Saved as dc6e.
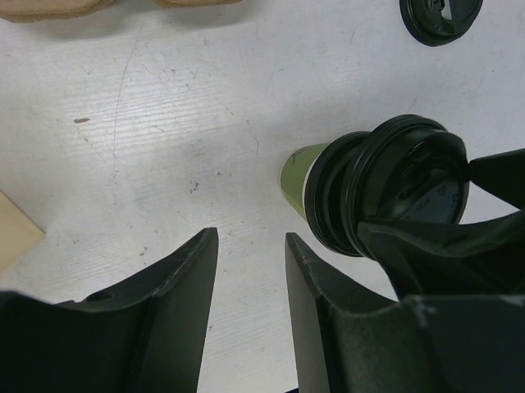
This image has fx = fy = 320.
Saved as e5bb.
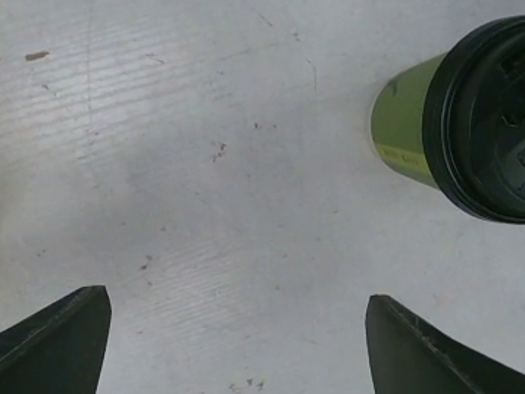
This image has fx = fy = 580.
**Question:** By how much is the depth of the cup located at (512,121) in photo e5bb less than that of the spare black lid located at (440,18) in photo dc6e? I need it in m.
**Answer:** 0.079

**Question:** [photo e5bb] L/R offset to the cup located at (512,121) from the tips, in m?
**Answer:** right 0.110

